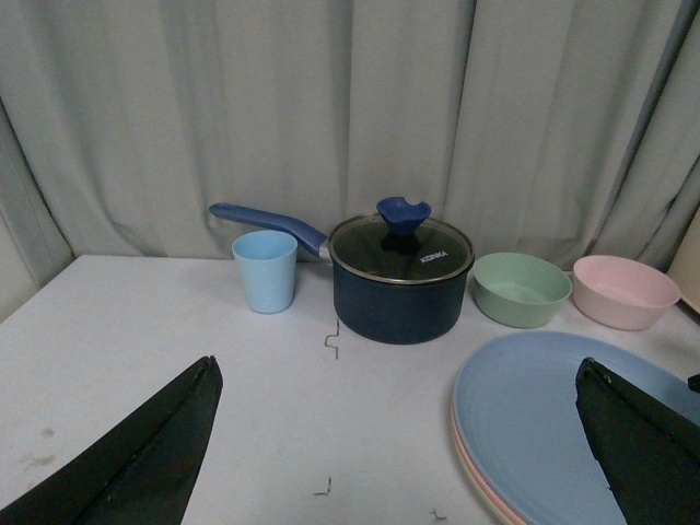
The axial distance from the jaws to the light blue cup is thirty-five centimetres.
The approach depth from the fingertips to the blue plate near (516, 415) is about twenty centimetres.
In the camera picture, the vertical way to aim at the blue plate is down.
